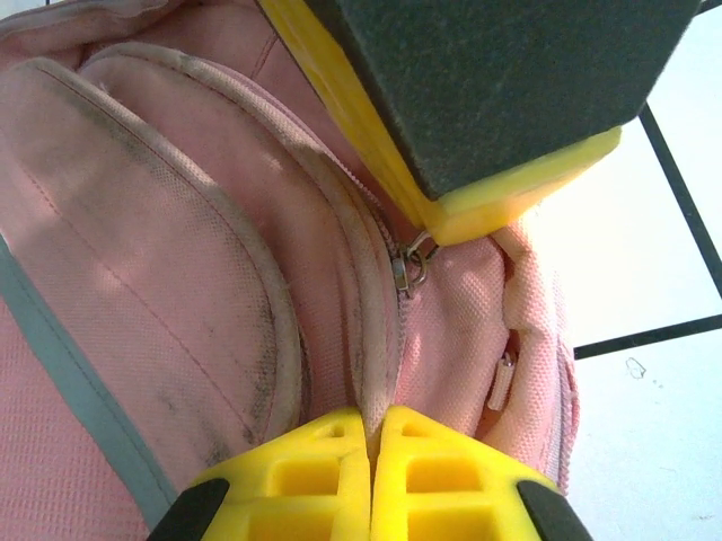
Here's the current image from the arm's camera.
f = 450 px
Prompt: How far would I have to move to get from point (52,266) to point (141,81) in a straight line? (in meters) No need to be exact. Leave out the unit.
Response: 0.06

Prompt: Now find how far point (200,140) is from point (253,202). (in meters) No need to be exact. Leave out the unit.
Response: 0.03

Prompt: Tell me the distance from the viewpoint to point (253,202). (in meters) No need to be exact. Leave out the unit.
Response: 0.11

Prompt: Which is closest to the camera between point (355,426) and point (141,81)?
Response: point (355,426)

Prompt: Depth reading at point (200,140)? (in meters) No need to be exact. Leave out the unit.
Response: 0.12

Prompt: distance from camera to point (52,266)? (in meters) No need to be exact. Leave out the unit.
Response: 0.13

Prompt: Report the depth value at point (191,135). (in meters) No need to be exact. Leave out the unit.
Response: 0.12

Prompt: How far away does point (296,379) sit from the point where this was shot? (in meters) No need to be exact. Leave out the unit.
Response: 0.10

